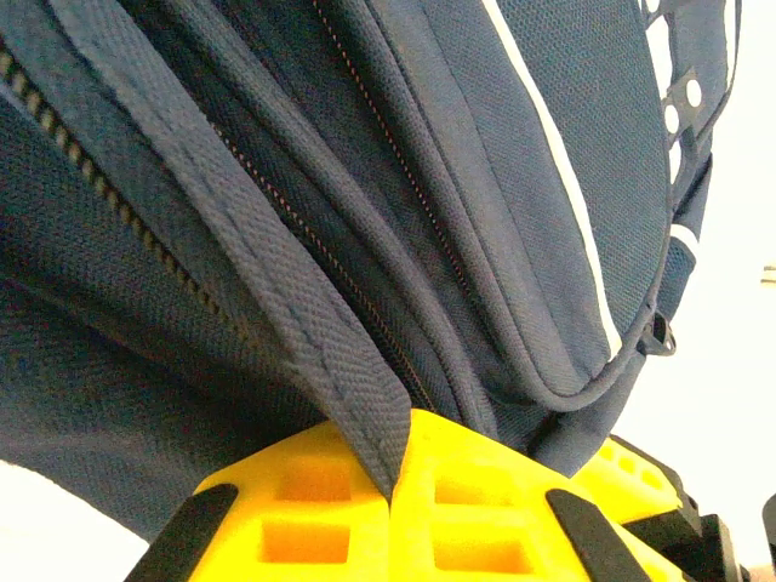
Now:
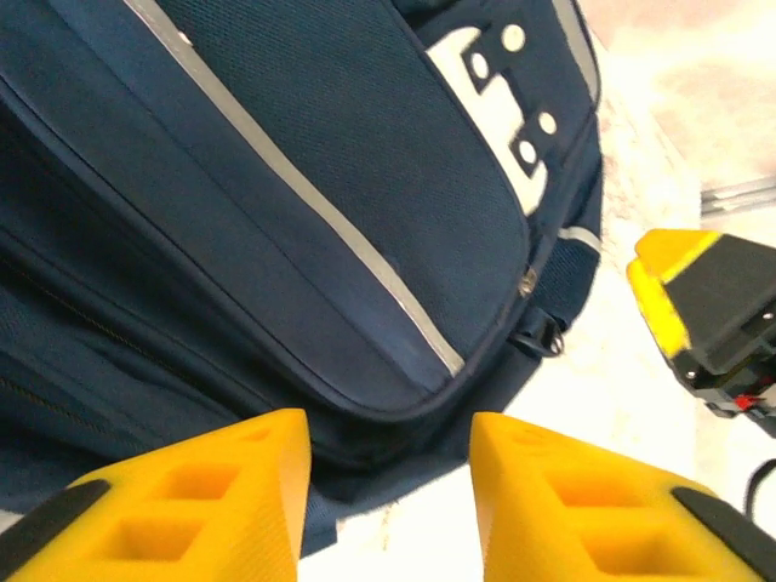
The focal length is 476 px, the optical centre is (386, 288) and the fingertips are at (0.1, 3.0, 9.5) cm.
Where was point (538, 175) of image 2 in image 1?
[672, 153]
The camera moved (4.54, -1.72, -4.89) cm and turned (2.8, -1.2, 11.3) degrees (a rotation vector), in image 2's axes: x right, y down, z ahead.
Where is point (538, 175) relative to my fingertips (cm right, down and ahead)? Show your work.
Same point in image 1: (672, 153)
Lens distortion: small
Corrected for the turn = (672, 153) rotated by (-2.8, 1.2, -11.3) degrees = (651, 122)
Shift in x = 651 - 538 = 113 px
Pixels from centre = 651 - 386 = 265 px
Depth = (focal length * move right - pixels from centre * move ahead) / shift = (476 * 4.54 - 265 * (-4.89)) / 113 = (2161.04 - (-1295.85)) / 113 = 3456.89 / 113 = 30.6 cm
Right of the camera = (x - centre x) * depth / focal length = (538 - 386) * 30.6 / 476 = 9.8 cm
Down from the camera = (y - centre y) * depth / focal length = (175 - 288) * 30.6 / 476 = -7.3 cm
From the fingertips = (right, down, depth) - fingertips = (9.8, -7.3, 30.6) - (0.1, 3.0, 9.5) = (9.7, -10.3, 21.1) cm
If I closed now, would that point be between the fingertips? no
